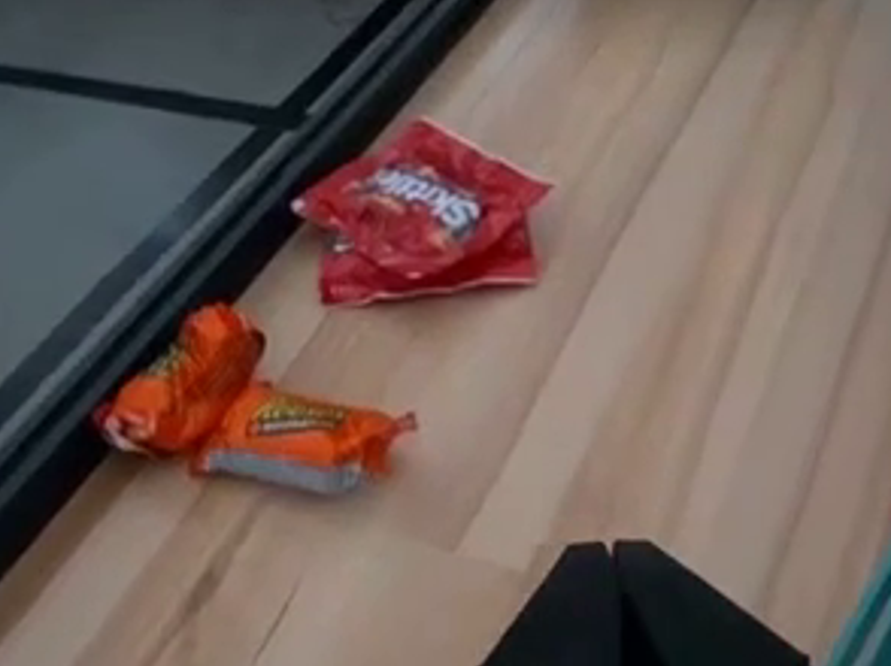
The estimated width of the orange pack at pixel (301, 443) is 28 millimetres.
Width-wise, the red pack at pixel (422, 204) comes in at 92 millimetres.
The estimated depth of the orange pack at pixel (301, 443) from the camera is 303 millimetres.
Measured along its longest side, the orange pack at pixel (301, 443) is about 57 millimetres.
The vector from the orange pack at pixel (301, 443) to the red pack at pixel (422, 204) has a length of 119 millimetres.
